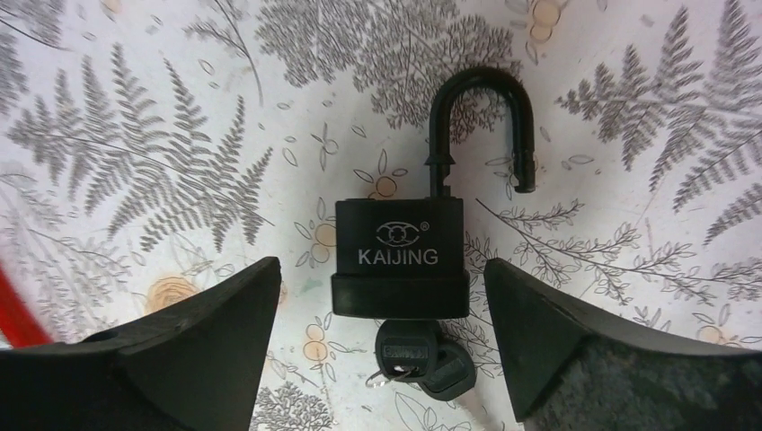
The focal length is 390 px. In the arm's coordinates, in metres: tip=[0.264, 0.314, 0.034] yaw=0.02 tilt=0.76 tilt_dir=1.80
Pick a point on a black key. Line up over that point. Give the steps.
Black key: at (451, 381)
Spot straight below the gripper: (385, 264)
Gap right in the picture ≈ 0.026 m
Gap up in the picture ≈ -0.058 m
Picture right, in the arm's axes = (cos(yaw), sin(yaw)) = (cos(0.02), sin(0.02)) = (1.000, 0.020)
Picture up, in the arm's axes = (-sin(yaw), cos(yaw)) = (-0.020, 1.000)
Move = gap right × picture right + gap up × picture up = 0.026 × (1.000, 0.020) + (-0.058) × (-0.020, 1.000) = (0.027, -0.057) m
Target = tip + move = (0.264, 0.314) + (0.027, -0.057) = (0.291, 0.257) m
Length of the move = √(0.027² + (-0.057)²) = 0.063 m
Lined up already (within 0.02 m)? 0.063 ≥ 0.02, so no
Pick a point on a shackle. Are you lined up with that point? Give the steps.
Shackle: at (482, 76)
Spot straight below the gripper: (385, 264)
Gap right in the picture ≈ 0.036 m
Gap up in the picture ≈ 0.074 m
Picture right, in the arm's axes = (cos(yaw), sin(yaw)) = (cos(0.02), sin(0.02)) = (1.000, 0.020)
Picture up, in the arm's axes = (-sin(yaw), cos(yaw)) = (-0.020, 1.000)
Move = gap right × picture right + gap up × picture up = 0.036 × (1.000, 0.020) + 0.074 × (-0.020, 1.000) = (0.035, 0.075) m
Target = tip + move = (0.264, 0.314) + (0.035, 0.075) = (0.299, 0.389) m
Length of the move = √(0.035² + 0.075²) = 0.083 m
Lined up (within 0.02 m)? 0.083 ≥ 0.02, so no
